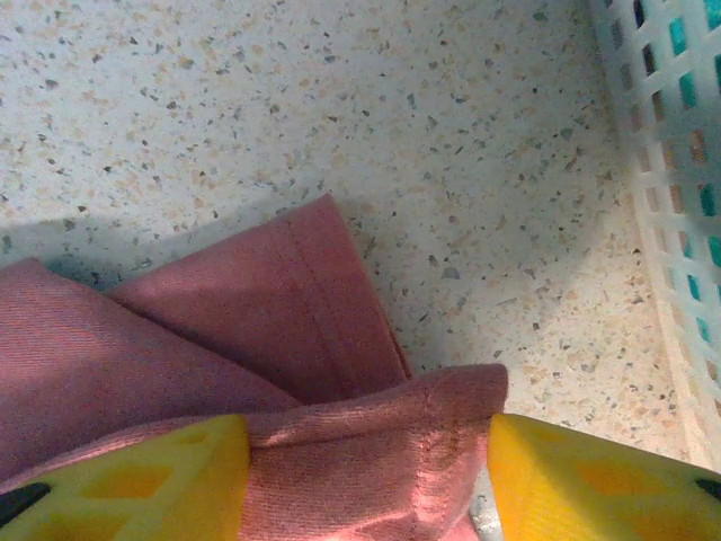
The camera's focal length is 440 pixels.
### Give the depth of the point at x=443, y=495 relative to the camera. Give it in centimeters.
9

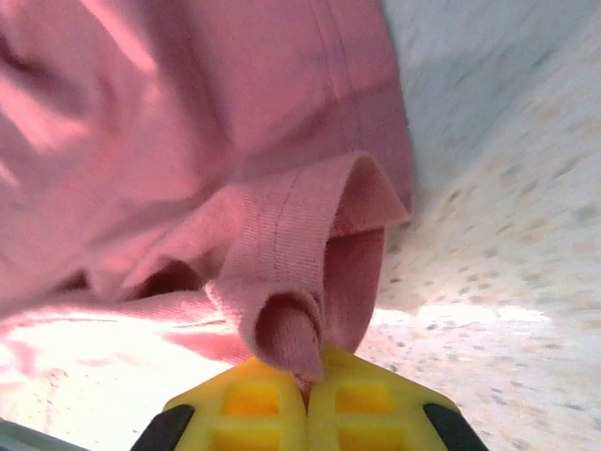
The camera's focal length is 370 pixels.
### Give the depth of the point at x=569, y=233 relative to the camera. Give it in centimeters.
10

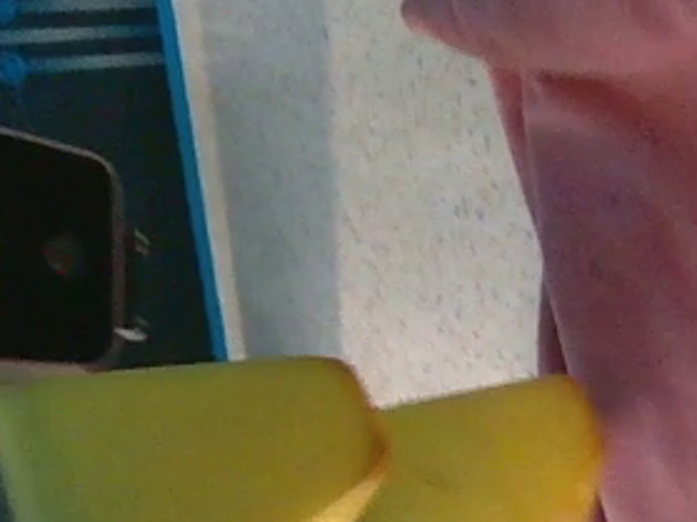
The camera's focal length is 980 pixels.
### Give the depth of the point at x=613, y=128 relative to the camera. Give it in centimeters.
20

